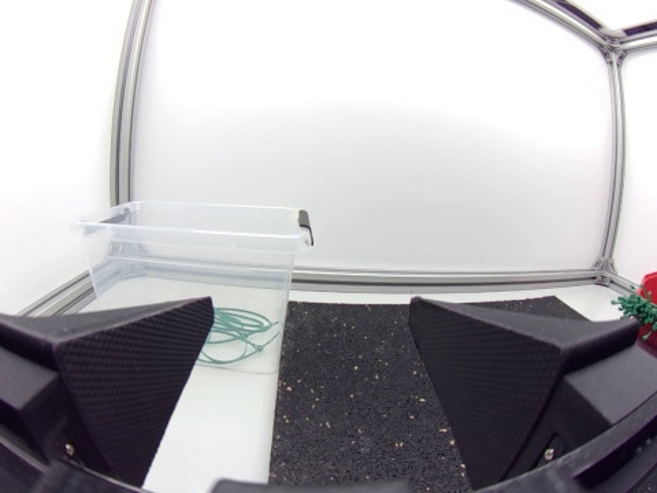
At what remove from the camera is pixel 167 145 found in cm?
55.4

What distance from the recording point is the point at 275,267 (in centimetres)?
29.5

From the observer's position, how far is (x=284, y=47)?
521mm

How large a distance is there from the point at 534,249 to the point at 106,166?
1031 mm

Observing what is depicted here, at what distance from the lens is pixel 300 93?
552 mm

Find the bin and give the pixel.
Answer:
(193, 226)

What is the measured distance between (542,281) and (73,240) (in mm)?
1051

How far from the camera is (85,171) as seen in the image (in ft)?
1.410

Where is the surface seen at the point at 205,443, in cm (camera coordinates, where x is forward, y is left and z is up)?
(22.7, 10.8, -18.3)

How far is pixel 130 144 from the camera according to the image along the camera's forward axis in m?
0.522

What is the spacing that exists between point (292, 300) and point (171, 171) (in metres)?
0.359

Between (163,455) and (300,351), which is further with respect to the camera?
(300,351)

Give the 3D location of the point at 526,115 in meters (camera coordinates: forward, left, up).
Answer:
(0.599, -0.491, 0.306)

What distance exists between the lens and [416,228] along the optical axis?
2.122ft

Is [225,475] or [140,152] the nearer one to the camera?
[225,475]

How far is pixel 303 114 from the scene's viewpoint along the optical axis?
564mm

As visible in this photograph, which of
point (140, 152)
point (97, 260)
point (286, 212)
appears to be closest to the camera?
point (97, 260)

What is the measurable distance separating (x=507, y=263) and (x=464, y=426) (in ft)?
2.498
